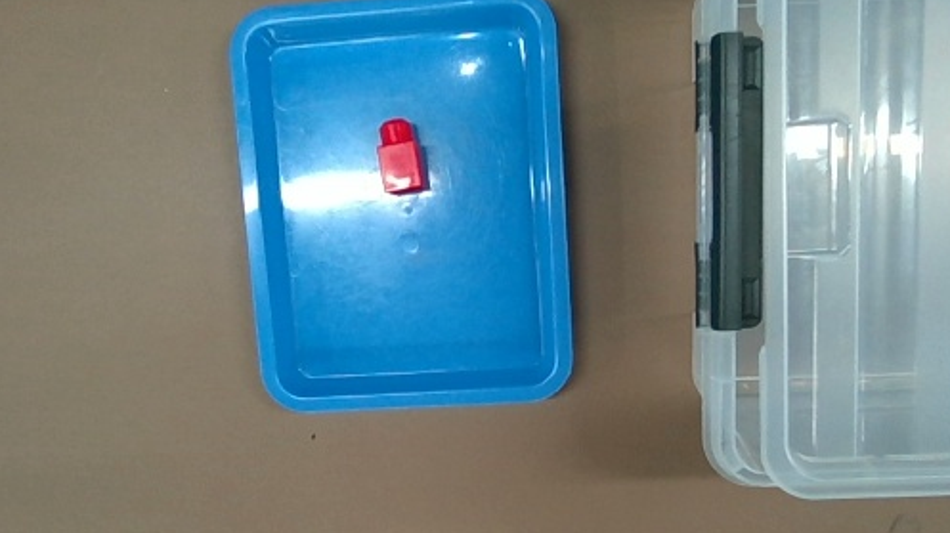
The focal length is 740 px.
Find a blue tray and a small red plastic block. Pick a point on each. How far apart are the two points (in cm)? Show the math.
Blue tray: pixel (281, 216), depth: about 63.4 cm
Small red plastic block: pixel (402, 157), depth: about 59.4 cm
Difference across the image: about 11.5 cm
Depth difference = 63.4 - 59.4 = 4.0 cm
Distance = sqrt(difference across the image^2 + depth difference^2) = sqrt(11.5^2 + 4.0^2) = 12.2 cm
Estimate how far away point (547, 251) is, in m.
0.610
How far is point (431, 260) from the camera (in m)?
0.636
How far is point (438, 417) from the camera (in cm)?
65.5
